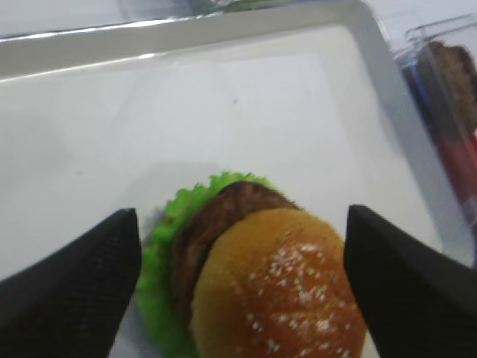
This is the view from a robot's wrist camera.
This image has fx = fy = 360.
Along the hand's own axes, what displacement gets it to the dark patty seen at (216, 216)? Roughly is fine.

1 cm to the left; 2 cm down; 5 cm forward

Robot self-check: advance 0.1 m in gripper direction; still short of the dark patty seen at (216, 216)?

no

